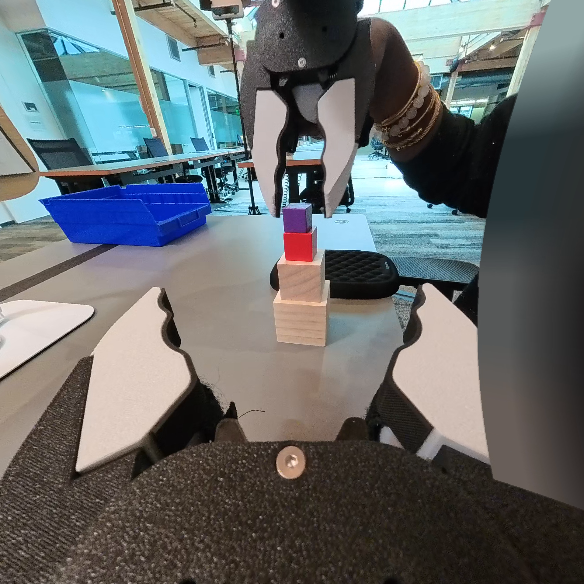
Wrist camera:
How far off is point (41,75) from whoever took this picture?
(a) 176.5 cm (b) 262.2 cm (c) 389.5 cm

(c)

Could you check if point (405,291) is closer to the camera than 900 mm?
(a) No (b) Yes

(a)

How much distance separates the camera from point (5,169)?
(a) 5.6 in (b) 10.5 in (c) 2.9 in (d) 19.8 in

(b)

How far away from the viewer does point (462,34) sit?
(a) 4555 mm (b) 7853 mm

(a)

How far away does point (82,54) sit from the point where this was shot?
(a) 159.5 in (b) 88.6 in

(a)

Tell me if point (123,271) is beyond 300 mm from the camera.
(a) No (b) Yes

(b)

